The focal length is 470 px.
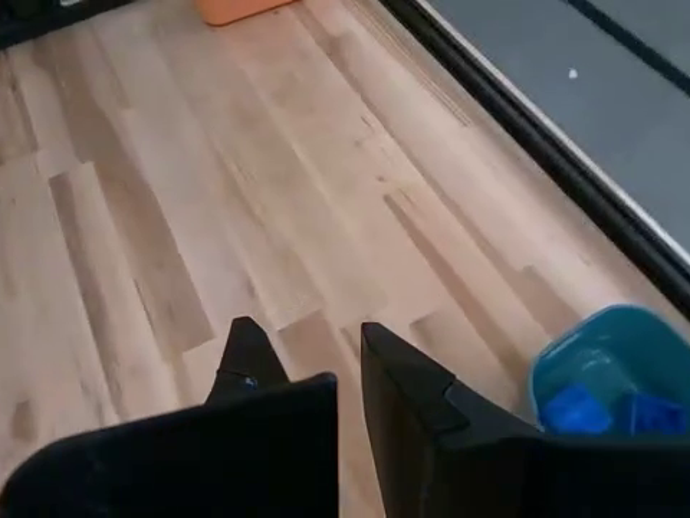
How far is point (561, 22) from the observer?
181.6 centimetres

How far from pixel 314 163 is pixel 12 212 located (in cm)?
28.5

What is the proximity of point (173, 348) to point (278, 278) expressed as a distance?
9.8 centimetres

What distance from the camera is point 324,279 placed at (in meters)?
0.381

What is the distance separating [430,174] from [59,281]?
33.5 cm

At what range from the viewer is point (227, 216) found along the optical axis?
1.348 feet

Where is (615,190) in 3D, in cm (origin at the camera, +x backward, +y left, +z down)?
(-40.1, -22.7, -5.7)

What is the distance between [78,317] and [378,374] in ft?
1.171

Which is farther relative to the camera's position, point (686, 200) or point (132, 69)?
point (686, 200)

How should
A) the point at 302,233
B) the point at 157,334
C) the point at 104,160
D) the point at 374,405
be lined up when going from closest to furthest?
the point at 374,405 → the point at 157,334 → the point at 302,233 → the point at 104,160

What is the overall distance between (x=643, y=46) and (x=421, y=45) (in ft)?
5.536

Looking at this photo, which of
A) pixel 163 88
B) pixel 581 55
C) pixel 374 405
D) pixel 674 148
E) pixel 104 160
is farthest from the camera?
pixel 581 55

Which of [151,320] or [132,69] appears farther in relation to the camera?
[132,69]

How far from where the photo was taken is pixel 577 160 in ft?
1.355

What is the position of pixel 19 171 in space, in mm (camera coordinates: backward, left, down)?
(-440, 318, -85)

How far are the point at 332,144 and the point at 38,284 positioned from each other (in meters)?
0.287

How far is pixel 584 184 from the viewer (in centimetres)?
40.2

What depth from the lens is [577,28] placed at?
1797 millimetres

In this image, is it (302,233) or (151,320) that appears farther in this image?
(302,233)

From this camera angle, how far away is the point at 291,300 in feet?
1.223

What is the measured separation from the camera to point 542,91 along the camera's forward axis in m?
1.642

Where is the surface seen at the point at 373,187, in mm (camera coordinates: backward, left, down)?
(-422, -25, -64)

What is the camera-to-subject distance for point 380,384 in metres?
0.090
